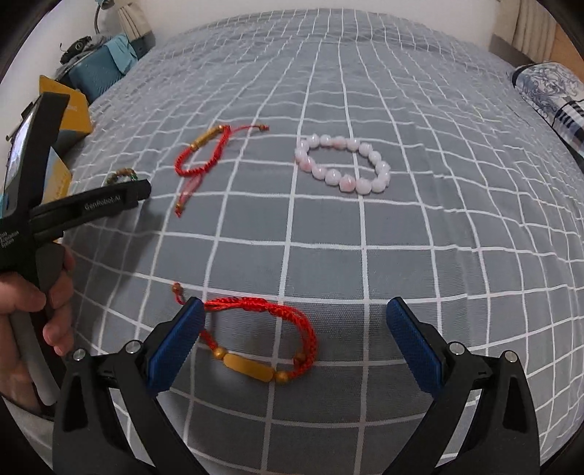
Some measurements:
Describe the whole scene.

Several beaded bracelets, some with red cords and one with pale pink beads, are spread out on a grey quilted cover with light stitching. Two dark gripper fingers reach in from the bottom, and at the left a hand is holding a black gripper-like tool close to another small bracelet. Some household items and a patterned cloth can be seen around the far edges.

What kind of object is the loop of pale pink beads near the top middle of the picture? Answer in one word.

Bracelet

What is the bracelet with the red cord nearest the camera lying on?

It is lying on a grey quilted cover with pale stitching.

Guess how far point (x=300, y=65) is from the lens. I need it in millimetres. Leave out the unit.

338

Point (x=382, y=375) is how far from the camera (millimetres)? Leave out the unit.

101

